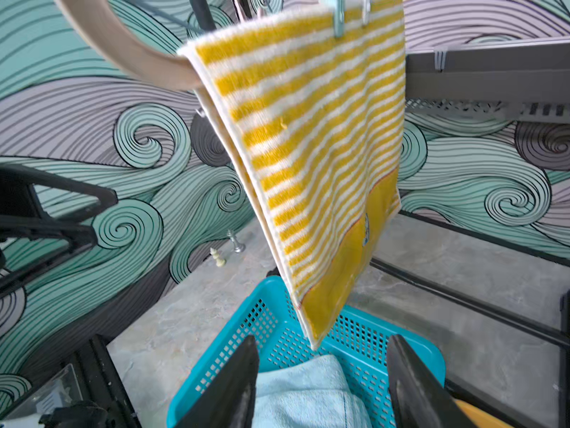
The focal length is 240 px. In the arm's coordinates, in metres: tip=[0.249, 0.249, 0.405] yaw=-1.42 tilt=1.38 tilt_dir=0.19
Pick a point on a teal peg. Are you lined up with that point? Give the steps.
Teal peg: at (338, 20)
Where the gripper would land if it went straight down: below the image
Gap right in the image: about 0.030 m
Gap up in the image: about 0.209 m
Image right, in the arm's axes = (cos(yaw), sin(yaw)) = (cos(-1.42), sin(-1.42)) = (0.150, -0.989)
Image up, in the arm's axes = (-sin(yaw), cos(yaw)) = (0.989, 0.150)
Move = gap right * image right + gap up * image up = 0.030 * (0.150, -0.989) + 0.209 * (0.989, 0.150) = (0.211, 0.002) m
New position = tip + move = (0.249, 0.249) + (0.211, 0.002) = (0.460, 0.251) m
Distance to move = sqrt(0.211^2 + 0.002^2) = 0.211 m
Lined up (within 0.02 m)? 0.211 >= 0.02, so no
